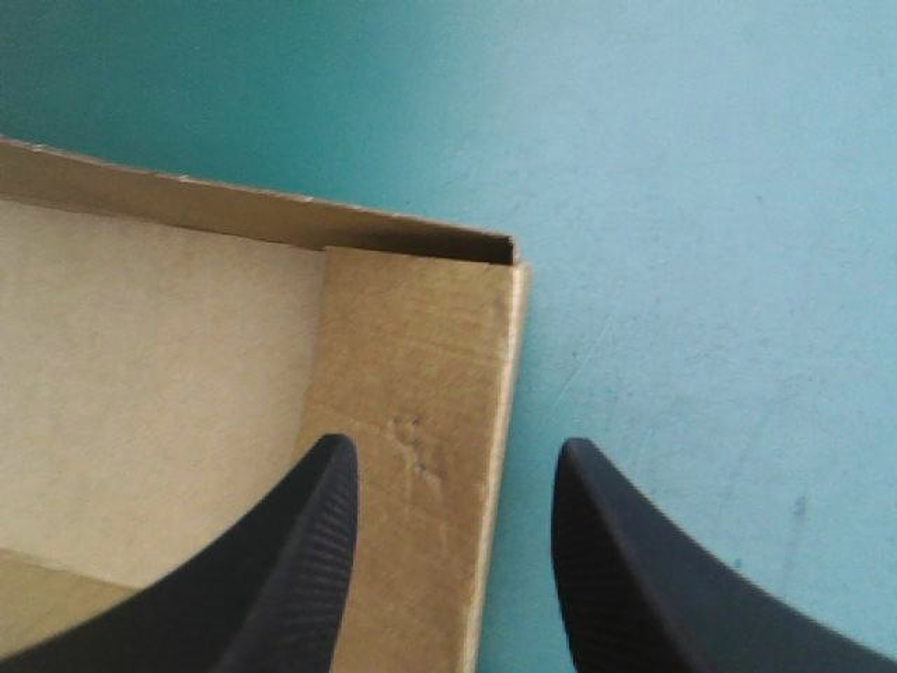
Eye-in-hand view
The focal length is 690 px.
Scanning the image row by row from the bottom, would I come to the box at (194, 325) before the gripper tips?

no

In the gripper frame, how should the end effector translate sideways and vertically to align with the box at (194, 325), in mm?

left 127 millimetres, then down 59 millimetres

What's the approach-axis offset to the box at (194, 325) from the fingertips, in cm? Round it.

about 21 centimetres

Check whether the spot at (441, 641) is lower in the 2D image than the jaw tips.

yes

